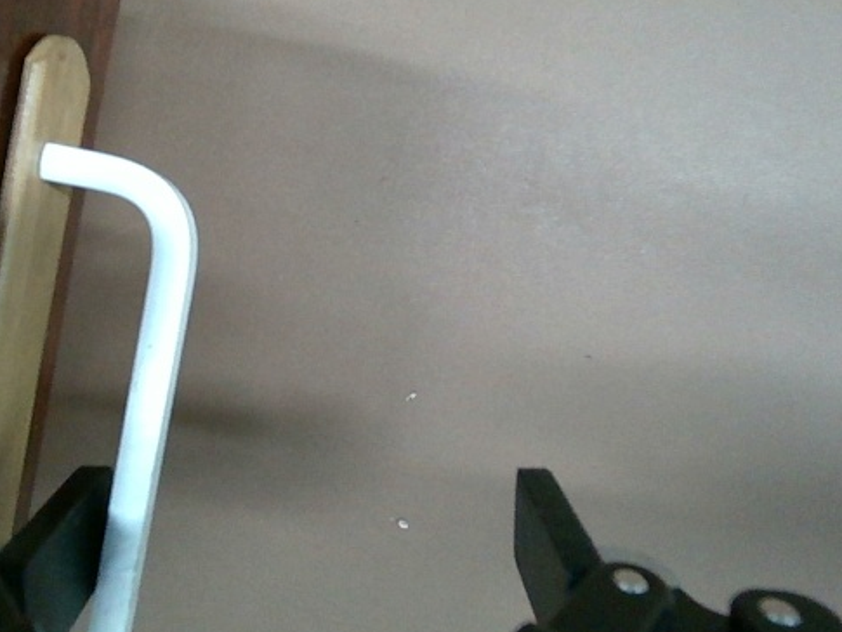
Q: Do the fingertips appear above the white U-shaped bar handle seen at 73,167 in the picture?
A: nope
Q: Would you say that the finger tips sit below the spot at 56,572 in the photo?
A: nope
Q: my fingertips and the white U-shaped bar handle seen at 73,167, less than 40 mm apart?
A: nope
